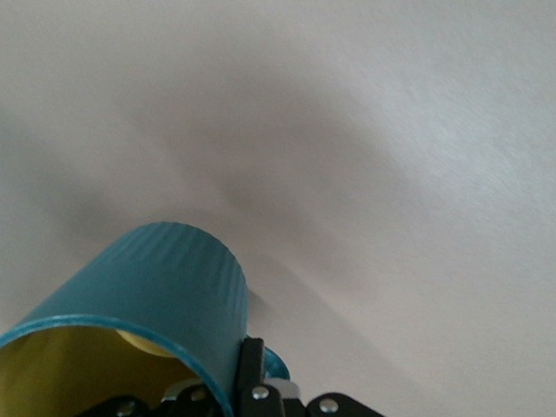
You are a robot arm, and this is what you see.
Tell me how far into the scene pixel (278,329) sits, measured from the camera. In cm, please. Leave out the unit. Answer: 24.8
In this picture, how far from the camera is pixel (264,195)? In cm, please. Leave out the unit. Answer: 23.1
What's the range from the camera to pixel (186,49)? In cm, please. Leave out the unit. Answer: 22.0
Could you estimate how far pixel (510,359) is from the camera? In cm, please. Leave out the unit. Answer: 22.8
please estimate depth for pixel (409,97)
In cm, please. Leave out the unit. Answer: 20.7
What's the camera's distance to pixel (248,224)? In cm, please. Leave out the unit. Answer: 23.6
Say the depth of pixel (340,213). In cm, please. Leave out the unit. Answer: 22.6
